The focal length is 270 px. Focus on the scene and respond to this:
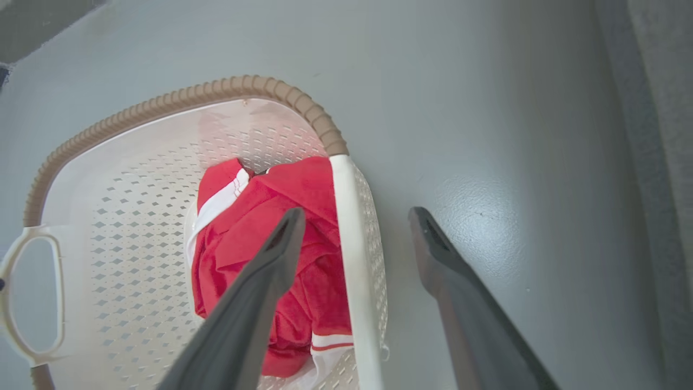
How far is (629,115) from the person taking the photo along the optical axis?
0.157m

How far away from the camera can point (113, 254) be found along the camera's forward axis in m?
0.214

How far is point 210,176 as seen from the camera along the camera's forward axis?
0.221 metres

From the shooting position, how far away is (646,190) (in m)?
0.148

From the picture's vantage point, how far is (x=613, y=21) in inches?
6.58

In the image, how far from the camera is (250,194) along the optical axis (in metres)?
0.191
